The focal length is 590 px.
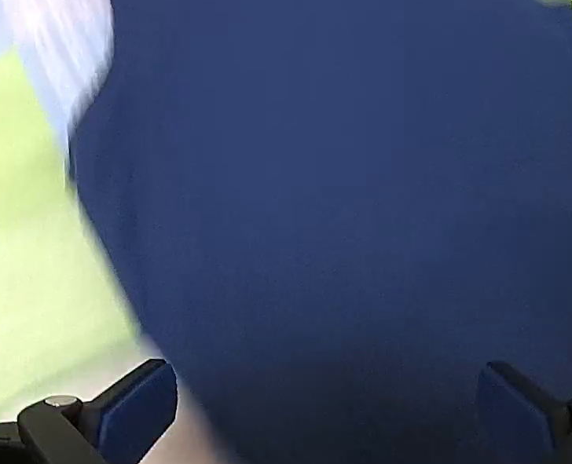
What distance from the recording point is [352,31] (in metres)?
0.350

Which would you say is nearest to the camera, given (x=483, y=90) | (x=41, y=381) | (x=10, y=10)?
(x=41, y=381)

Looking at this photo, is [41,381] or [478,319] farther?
[478,319]

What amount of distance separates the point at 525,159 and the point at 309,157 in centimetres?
14.6

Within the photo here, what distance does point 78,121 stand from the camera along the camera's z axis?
263mm

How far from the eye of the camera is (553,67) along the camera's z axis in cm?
39.9

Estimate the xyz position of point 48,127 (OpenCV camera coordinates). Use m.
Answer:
(-0.112, -0.049, 0.256)

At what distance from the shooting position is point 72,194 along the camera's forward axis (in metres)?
0.247

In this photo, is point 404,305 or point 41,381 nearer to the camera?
point 41,381

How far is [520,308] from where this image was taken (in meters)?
0.297

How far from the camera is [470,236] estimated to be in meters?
0.307

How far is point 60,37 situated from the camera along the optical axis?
0.279 meters

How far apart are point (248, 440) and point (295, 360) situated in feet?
0.136

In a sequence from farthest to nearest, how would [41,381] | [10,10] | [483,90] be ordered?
[483,90], [10,10], [41,381]

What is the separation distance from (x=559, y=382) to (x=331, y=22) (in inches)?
9.92

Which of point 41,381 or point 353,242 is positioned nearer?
point 41,381

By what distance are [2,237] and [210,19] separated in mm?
171

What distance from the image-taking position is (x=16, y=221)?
0.777ft

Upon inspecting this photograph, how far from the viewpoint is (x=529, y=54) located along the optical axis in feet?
1.298

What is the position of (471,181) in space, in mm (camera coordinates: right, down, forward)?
(106, -29, 325)

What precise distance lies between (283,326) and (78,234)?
0.098 metres

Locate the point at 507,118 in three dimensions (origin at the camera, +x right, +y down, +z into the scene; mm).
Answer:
(143, -74, 357)

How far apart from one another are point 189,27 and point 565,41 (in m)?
0.303
